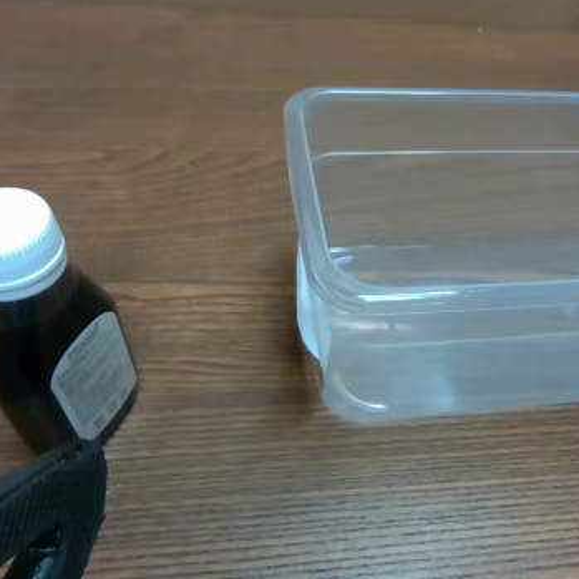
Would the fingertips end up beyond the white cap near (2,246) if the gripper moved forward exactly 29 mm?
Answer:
nope
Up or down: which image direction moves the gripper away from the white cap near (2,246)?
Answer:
down
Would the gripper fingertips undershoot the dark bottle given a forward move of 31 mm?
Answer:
yep
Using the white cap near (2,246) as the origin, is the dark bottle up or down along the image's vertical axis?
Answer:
down
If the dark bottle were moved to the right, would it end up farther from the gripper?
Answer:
nope
